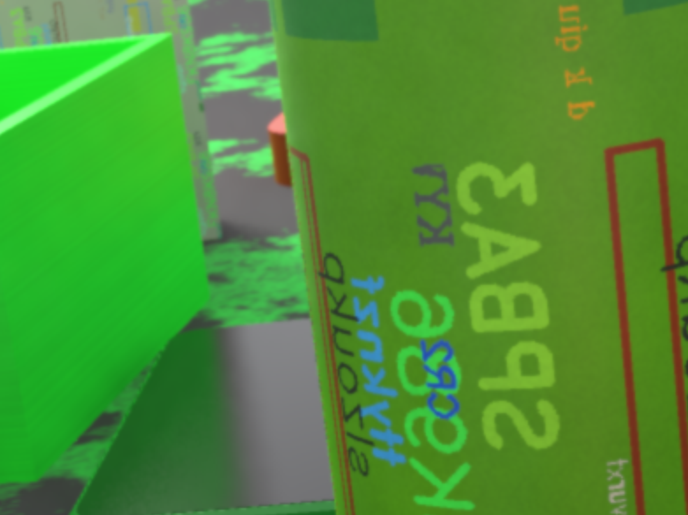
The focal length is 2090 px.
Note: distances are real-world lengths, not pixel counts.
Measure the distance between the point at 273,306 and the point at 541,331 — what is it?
37.1 cm

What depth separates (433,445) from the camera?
1.016 ft

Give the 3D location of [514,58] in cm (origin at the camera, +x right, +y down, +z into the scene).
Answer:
(2.3, -2.7, 28.9)

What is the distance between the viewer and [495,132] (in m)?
0.292

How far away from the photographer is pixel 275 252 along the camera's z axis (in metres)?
0.736

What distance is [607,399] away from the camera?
302mm

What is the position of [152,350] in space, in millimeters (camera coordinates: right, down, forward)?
(-57, 28, 626)

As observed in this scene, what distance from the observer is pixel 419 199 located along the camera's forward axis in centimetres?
29.9

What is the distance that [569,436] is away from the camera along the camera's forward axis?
0.993ft

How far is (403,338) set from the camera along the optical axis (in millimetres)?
307

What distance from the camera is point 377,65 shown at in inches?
11.68

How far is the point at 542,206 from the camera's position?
29.4 cm

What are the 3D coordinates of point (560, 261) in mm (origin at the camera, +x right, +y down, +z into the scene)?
(30, 1, 296)
